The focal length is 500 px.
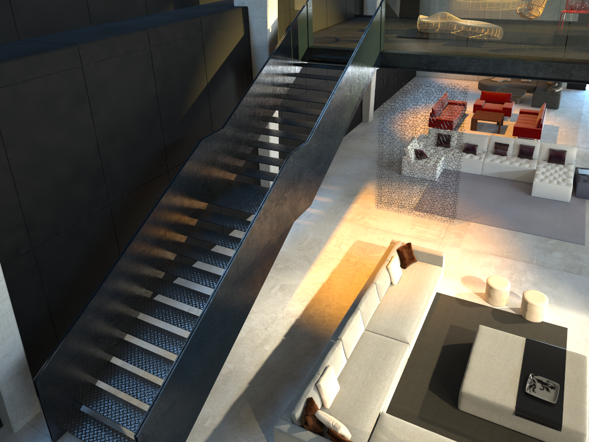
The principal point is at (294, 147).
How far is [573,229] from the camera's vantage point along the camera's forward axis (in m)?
11.1

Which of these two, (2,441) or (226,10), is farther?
(226,10)

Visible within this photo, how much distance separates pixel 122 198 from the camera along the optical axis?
840 cm

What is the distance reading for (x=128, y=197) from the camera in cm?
853

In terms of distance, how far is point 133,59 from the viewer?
816 cm

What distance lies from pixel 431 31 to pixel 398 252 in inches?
448

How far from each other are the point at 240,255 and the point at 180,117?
3476 mm

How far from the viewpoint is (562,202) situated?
12187 mm

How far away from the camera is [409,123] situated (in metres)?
17.8

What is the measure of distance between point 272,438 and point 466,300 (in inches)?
169

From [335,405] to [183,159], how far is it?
5102 mm

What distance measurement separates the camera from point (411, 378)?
7.52 meters

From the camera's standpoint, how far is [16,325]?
6.64m

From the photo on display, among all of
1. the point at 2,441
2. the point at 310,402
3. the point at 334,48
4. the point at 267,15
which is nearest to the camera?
the point at 310,402

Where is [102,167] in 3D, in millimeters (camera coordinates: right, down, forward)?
(-3026, 314, 7937)

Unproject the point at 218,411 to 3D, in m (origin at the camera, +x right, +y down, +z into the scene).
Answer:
(-1.07, 3.74, 7.13)

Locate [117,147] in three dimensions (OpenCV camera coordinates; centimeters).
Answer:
(-286, 0, 815)

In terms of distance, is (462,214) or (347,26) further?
(347,26)

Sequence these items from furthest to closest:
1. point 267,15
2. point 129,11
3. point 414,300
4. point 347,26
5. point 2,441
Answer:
1. point 347,26
2. point 267,15
3. point 129,11
4. point 414,300
5. point 2,441

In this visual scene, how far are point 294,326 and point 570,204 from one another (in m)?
7.66

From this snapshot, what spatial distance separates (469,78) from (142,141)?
17718 millimetres

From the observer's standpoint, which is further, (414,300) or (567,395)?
(414,300)

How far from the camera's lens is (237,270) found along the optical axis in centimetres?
696
